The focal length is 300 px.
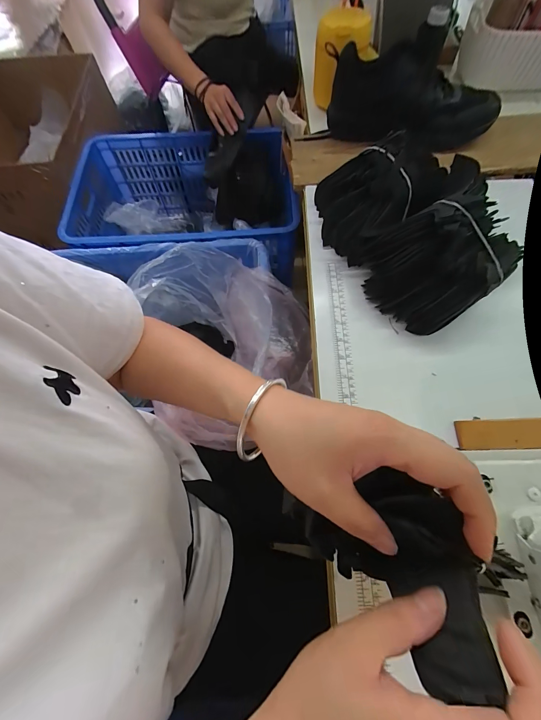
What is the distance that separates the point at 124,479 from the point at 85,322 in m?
0.123

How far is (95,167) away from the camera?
921 millimetres

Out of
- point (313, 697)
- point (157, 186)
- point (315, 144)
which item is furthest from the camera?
point (157, 186)

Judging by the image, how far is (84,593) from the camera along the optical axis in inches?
6.73

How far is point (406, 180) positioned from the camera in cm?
39.4

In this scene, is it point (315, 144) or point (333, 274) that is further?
point (315, 144)

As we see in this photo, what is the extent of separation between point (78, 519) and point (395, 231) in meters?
0.411

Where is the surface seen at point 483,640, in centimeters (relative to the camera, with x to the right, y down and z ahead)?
(10.5, 13.9, 14.7)

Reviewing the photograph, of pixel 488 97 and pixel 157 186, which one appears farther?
pixel 157 186

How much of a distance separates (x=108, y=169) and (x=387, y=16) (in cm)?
82.3

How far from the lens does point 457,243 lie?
341mm

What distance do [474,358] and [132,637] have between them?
420 millimetres

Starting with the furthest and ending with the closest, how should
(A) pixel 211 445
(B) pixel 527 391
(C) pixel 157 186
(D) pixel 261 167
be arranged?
(C) pixel 157 186, (D) pixel 261 167, (A) pixel 211 445, (B) pixel 527 391

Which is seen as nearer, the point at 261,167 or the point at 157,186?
the point at 261,167

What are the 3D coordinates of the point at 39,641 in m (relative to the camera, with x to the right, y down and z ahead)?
(-0.115, 0.141, 0.150)

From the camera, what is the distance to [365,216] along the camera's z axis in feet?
1.296

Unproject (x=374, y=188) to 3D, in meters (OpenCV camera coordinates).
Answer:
(0.133, -0.220, 0.383)

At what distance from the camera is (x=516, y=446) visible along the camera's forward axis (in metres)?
0.321

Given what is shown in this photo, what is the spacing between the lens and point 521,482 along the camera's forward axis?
0.986 feet

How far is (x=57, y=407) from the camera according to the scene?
18.5cm

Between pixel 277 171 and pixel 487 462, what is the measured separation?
0.858 metres

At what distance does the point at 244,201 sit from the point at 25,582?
1048 mm

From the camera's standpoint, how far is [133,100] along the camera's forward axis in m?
1.377
